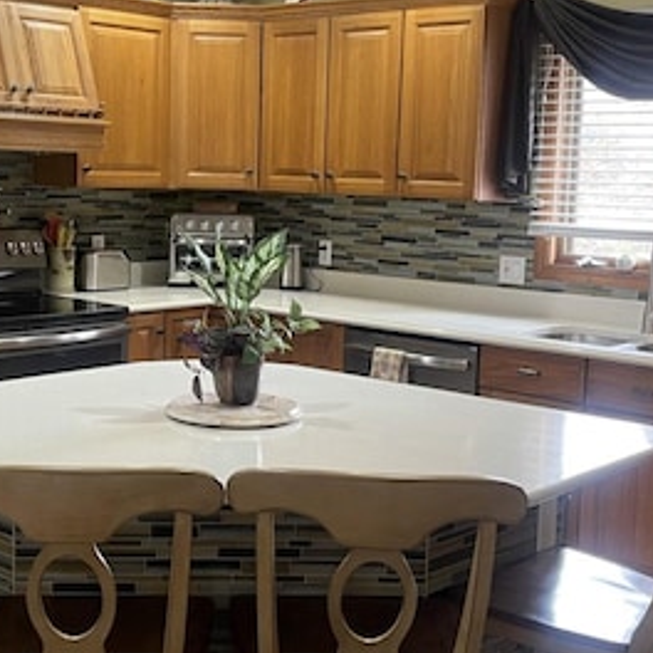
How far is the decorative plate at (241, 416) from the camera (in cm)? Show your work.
Edges: (165, 414), (300, 411)
Physical span ~ 29.9 cm
Span in the image = sqrt((300 - 165)**2 + (414 - 411)**2) = 135 px
Focal length ~ 1170 px
Distance from the camera = focal length * physical span / span in the image = 1170 * 29.9 / 135 = 259.1 cm
